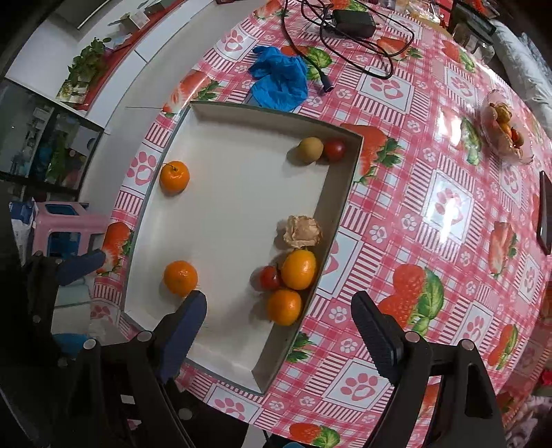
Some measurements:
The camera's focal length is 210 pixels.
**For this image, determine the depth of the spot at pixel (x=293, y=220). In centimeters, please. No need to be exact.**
Approximately 20 cm.

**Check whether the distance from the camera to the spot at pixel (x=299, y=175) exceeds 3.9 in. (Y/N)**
Y

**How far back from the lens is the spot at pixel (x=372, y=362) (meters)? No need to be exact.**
I'd estimate 0.19 m.

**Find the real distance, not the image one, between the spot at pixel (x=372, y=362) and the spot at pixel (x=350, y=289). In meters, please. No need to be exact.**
About 0.10 m apart.

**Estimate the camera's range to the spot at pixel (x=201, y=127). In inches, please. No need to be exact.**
9 in or so.

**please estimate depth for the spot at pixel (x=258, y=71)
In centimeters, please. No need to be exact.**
I'd say 23 cm.

